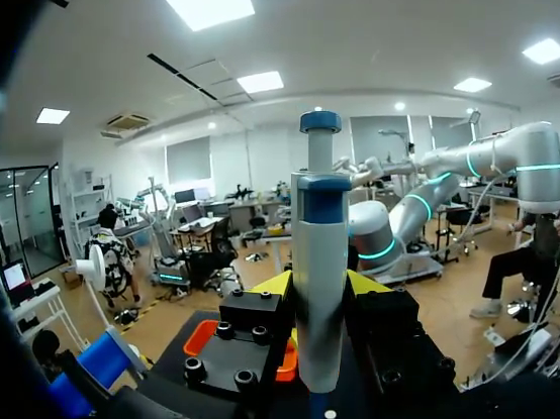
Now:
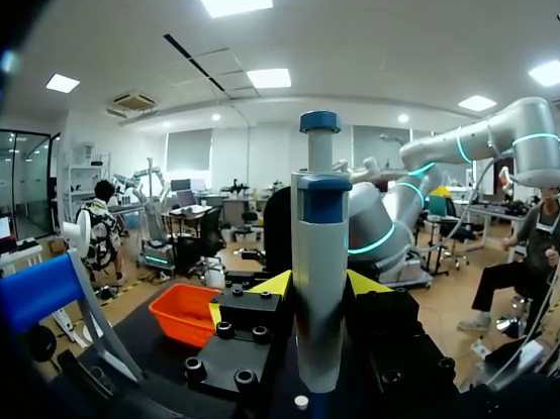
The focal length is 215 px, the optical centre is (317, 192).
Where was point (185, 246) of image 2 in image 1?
[198, 261]
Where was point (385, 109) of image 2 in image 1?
[381, 99]
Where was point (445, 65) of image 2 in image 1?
[437, 51]
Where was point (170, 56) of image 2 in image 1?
[157, 73]
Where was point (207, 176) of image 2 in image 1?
[210, 184]
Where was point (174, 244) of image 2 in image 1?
[187, 260]
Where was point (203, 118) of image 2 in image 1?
[199, 128]
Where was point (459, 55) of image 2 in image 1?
[450, 40]
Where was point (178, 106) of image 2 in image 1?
[172, 120]
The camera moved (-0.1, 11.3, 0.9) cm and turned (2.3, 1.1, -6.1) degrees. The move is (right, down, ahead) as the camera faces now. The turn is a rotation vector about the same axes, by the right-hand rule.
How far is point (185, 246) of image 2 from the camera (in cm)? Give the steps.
In image 1: (198, 261)
Lens distortion: too large to triangulate
Depth: about 207.9 cm
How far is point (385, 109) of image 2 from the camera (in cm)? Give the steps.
In image 1: (381, 99)
Lens distortion: too large to triangulate
Depth: about 387.1 cm
